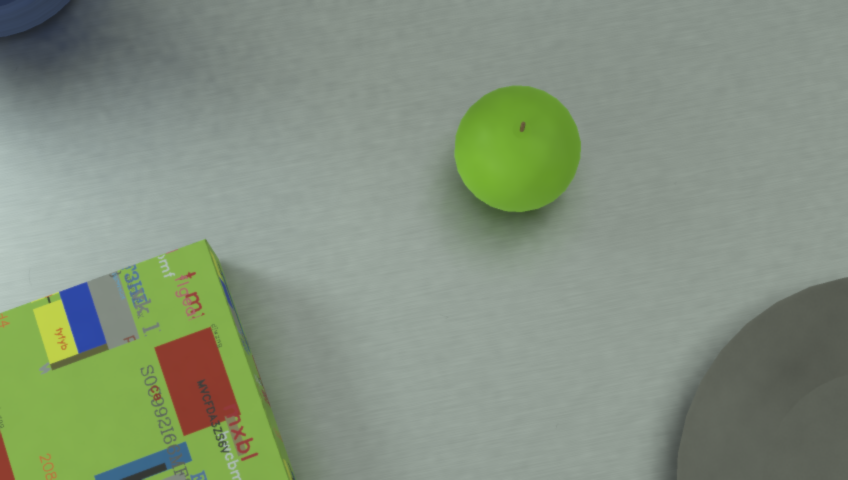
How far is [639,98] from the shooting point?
796mm

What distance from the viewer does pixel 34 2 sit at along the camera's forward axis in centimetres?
77.8

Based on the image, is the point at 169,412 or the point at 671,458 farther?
the point at 671,458

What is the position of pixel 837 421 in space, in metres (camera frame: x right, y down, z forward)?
(0.237, 0.104, 0.744)

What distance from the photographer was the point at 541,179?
28.51 inches

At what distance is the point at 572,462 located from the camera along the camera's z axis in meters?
0.742

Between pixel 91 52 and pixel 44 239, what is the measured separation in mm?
121

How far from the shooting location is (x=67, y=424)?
0.696 m

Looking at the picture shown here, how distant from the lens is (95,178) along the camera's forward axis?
2.566 feet

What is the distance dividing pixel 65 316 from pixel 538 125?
28.0 cm

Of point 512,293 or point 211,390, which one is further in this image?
point 512,293

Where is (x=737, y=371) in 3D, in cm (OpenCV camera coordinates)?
(17.7, 7.4, 73.6)

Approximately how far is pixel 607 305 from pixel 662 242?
0.051 meters

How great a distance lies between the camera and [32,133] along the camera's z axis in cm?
78.9

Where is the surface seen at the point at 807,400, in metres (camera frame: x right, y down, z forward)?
(0.220, 0.092, 0.747)

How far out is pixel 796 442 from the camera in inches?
29.18

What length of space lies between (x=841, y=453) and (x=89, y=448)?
1.373 ft

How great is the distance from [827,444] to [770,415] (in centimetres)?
3.6

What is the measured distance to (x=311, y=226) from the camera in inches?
30.53

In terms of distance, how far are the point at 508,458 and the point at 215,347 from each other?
178mm
